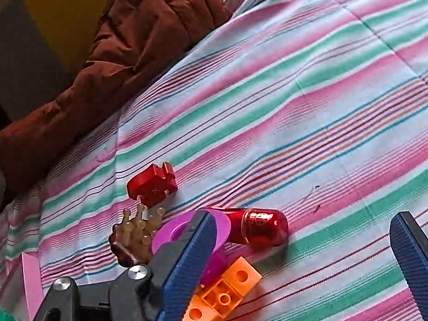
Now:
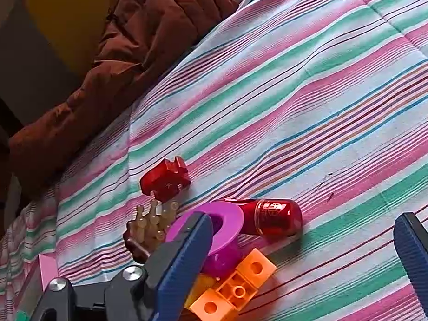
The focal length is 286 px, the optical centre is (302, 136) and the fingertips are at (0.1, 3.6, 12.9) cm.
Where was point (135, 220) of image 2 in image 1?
[122, 224]
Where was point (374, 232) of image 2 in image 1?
[359, 245]
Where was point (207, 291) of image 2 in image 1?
[193, 298]
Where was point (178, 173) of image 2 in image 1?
[166, 178]
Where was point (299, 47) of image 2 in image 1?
[290, 59]
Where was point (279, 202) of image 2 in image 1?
[266, 212]
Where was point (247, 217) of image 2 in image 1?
[234, 225]
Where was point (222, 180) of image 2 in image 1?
[210, 188]
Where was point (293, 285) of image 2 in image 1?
[277, 294]
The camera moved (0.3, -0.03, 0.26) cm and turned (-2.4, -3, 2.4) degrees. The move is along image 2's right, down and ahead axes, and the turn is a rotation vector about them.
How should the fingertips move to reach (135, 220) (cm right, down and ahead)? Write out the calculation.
Same point in image 1: (122, 224)
Lens distortion: too large to triangulate
Estimated depth ~ 17.8 cm
Right of the camera ~ -12.2 cm
Down from the camera ~ 6.2 cm
From the fingertips = (right, down, depth) - fingertips = (-12.2, 6.2, 17.8) - (0.1, 3.6, 12.9) = (-12.3, 2.6, 4.9) cm
Would the fingertips close on that exact spot? no
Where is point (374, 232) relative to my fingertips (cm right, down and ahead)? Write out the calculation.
Same point in image 1: (359, 245)
Lens distortion: small
Corrected for the turn = (359, 245) rotated by (2.4, 3, -2.4) degrees = (378, 230)
Shift in x = 378 - 374 = 4 px, too small to triangulate
Estimated depth ~ 17.0 cm
Right of the camera ~ 4.6 cm
Down from the camera ~ 6.1 cm
From the fingertips = (right, down, depth) - fingertips = (4.6, 6.1, 17.0) - (0.1, 3.6, 12.9) = (4.5, 2.5, 4.1) cm
Would the fingertips close on that exact spot? no
